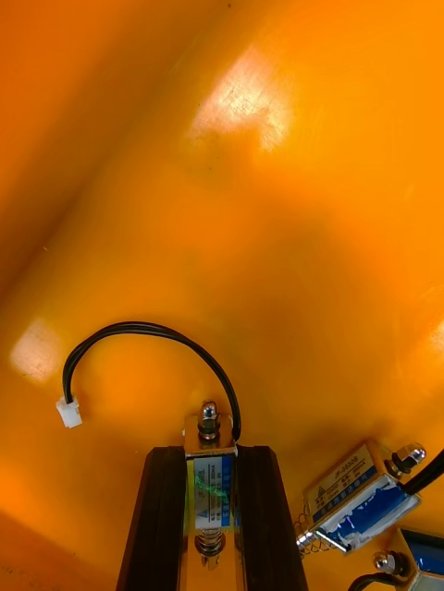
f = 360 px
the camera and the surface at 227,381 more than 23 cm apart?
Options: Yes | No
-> No
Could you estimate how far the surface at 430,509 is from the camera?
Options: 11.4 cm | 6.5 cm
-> 11.4 cm
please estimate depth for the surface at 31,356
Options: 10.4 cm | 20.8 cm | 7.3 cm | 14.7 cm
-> 10.4 cm
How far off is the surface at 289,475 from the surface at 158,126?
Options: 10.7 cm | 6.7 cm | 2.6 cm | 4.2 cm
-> 10.7 cm
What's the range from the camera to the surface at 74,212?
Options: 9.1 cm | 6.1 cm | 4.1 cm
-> 9.1 cm
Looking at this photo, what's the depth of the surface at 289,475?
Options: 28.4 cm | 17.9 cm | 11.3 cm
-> 11.3 cm
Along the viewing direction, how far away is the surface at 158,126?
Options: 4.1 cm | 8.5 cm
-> 8.5 cm
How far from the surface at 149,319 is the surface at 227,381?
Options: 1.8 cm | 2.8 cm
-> 2.8 cm
